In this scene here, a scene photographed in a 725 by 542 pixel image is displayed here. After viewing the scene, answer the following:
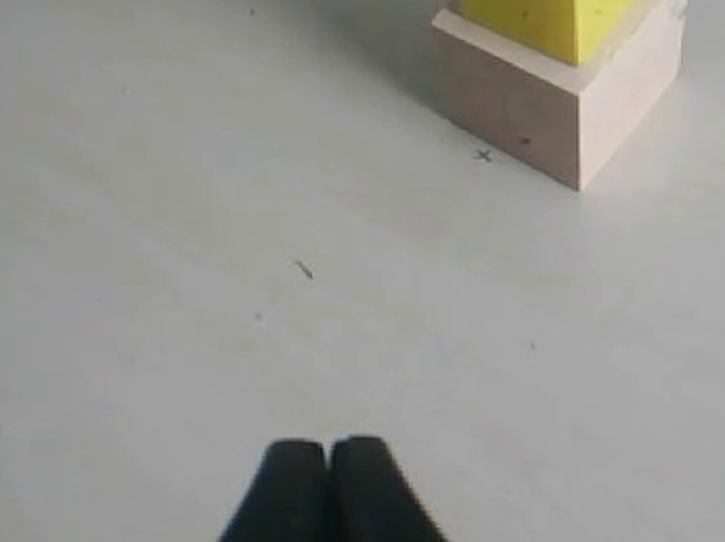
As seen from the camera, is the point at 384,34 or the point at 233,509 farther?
the point at 384,34

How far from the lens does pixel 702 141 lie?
0.499 metres

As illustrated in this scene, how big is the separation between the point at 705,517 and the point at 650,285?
10.3 centimetres

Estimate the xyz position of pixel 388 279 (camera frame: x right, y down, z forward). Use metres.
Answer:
(0.012, 0.004, 0.496)

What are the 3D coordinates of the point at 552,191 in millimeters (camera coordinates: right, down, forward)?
(91, -39, 501)

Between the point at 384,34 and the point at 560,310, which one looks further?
the point at 384,34

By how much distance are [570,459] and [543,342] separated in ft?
0.177

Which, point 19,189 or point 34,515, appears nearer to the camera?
point 34,515

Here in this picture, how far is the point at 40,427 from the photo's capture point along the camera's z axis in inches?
19.44

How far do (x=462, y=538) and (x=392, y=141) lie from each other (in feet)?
0.667

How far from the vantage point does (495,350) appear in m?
0.470

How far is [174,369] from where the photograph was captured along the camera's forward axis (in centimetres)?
49.5

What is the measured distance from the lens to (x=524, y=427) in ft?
1.483

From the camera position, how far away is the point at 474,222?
501 mm

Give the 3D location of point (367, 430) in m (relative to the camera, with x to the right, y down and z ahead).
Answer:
(0.002, 0.071, 0.464)

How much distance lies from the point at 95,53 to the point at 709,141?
0.343 m

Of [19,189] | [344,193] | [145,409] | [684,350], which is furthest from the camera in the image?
[19,189]

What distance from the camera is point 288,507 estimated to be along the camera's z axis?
0.098 meters

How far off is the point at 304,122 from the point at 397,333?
0.135m

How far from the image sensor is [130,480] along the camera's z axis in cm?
47.4

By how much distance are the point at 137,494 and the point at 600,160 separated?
10.43 inches

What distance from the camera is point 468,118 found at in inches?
20.17

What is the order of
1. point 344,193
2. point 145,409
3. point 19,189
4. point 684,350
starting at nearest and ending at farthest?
point 684,350 → point 145,409 → point 344,193 → point 19,189
